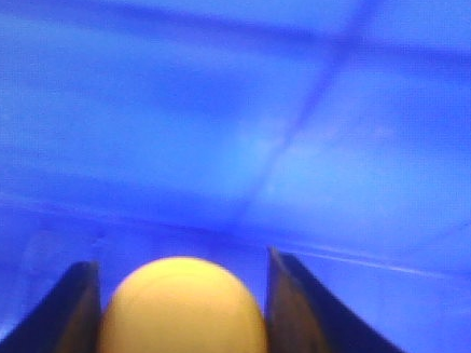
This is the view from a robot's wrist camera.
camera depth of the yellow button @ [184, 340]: 10.3cm
